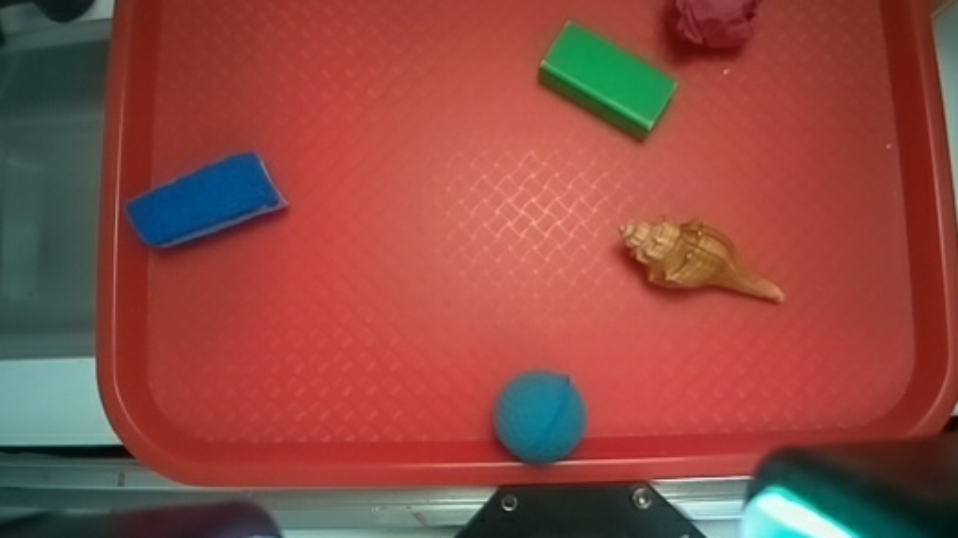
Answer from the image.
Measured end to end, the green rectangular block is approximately 6.0 cm.
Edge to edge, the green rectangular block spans 3.0 cm.
